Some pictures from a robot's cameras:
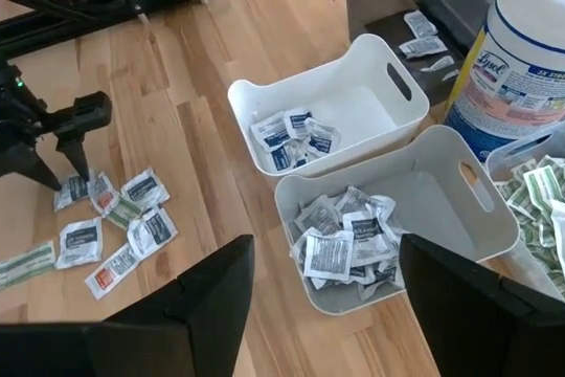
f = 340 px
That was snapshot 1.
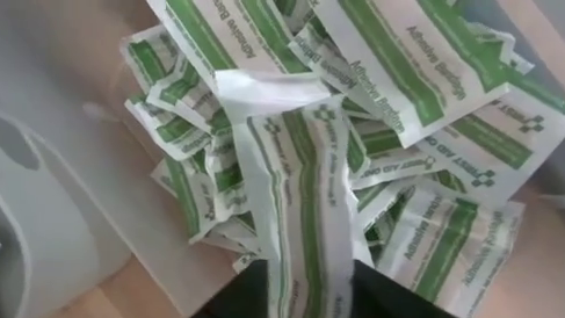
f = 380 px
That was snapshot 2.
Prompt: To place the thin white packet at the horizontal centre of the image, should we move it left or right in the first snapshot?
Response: Right

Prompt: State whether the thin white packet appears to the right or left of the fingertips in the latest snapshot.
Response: Right

